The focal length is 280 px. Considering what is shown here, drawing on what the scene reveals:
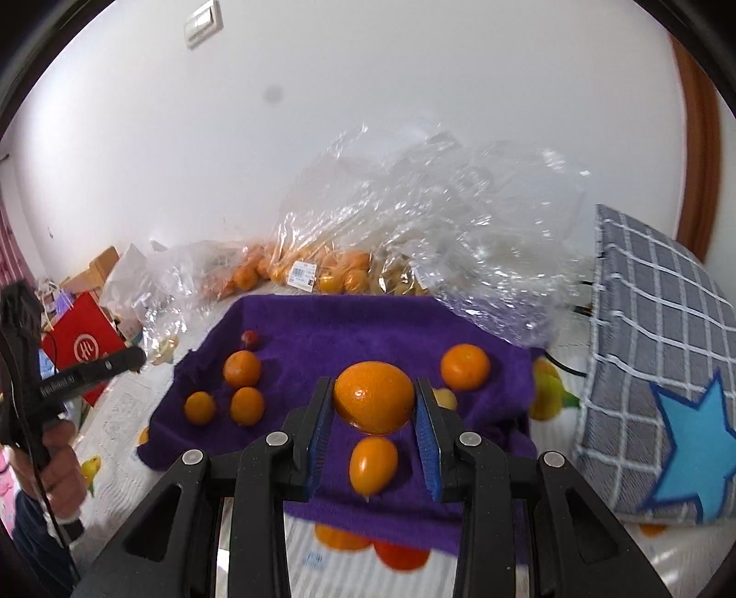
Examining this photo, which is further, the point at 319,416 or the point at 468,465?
the point at 319,416

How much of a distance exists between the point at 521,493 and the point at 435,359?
192 mm

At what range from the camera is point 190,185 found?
46.4cm

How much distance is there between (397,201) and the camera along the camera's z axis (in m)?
0.34

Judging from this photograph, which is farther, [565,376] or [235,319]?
[235,319]

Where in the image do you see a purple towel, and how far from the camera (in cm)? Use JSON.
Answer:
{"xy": [368, 331], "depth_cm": 29.9}

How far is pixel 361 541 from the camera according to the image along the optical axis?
5.79 inches

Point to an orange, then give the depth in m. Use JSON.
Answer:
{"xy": [374, 403], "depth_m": 0.101}

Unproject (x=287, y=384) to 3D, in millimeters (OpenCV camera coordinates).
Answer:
(-84, 70, 264)

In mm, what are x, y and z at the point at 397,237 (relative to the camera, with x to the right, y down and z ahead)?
(29, -93, 337)

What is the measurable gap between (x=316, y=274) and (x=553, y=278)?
0.28 metres

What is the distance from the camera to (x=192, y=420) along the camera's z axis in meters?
0.22

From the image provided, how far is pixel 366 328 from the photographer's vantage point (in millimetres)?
301

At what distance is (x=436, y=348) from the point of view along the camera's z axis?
0.857ft

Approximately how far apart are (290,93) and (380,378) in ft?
1.44

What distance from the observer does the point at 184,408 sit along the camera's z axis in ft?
0.74

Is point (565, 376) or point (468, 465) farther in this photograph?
point (565, 376)

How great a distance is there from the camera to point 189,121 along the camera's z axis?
1.202 ft

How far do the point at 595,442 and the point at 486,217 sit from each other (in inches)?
8.80
